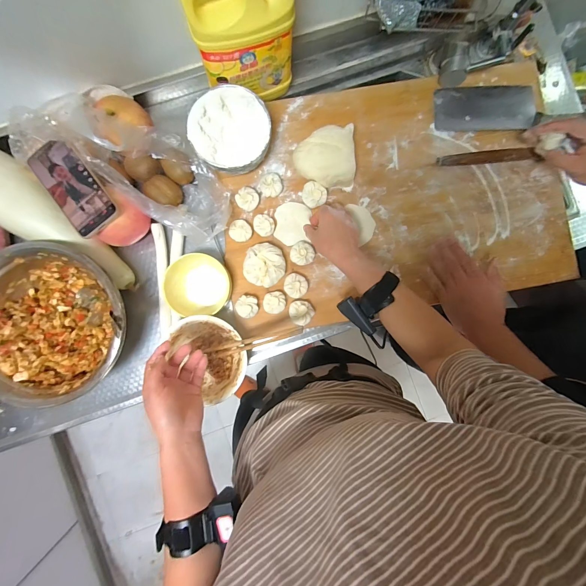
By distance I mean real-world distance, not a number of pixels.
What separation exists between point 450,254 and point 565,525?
16.76 inches

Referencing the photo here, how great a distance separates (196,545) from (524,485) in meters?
0.340

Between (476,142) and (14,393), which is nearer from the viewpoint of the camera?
(14,393)

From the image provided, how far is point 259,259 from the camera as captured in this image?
1.630ft

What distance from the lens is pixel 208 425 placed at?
136.3 centimetres

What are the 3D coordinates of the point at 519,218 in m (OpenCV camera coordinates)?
(0.438, -0.144, 0.560)

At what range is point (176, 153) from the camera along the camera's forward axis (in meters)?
0.485

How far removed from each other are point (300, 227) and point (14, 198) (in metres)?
0.465

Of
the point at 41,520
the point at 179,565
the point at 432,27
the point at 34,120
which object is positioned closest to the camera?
the point at 179,565

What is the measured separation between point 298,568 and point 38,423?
59.1 cm

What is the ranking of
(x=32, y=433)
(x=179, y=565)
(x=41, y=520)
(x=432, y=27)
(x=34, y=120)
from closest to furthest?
1. (x=179, y=565)
2. (x=34, y=120)
3. (x=432, y=27)
4. (x=32, y=433)
5. (x=41, y=520)

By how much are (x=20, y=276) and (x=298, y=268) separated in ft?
1.595

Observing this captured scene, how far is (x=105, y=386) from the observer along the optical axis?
21.55 inches

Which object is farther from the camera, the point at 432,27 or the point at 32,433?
the point at 32,433

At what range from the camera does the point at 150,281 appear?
1.812 ft

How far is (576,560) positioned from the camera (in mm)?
151

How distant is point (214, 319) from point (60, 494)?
1.310m

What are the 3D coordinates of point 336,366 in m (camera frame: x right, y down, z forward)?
(0.075, 0.128, 0.500)

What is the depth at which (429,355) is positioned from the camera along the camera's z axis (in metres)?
0.398

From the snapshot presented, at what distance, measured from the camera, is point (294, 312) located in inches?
20.15

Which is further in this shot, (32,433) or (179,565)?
(32,433)

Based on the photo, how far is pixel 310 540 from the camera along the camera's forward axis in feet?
0.761

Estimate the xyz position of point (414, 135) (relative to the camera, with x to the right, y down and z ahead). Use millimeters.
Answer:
(234, -303, 556)
